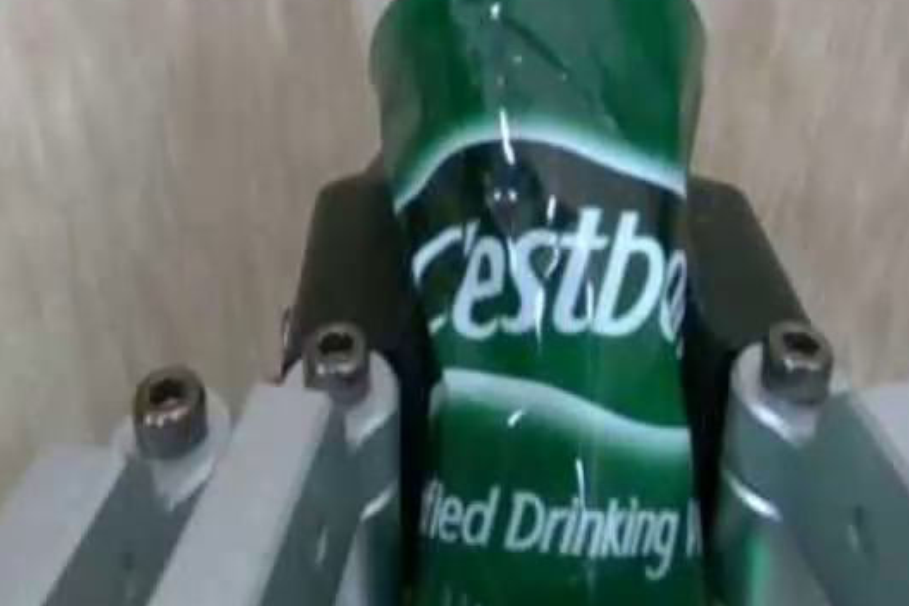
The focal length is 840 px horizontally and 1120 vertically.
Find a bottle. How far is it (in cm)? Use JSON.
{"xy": [551, 570], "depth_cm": 8.6}
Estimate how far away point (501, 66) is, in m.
0.098
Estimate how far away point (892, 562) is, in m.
0.070
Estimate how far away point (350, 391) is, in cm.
8.7
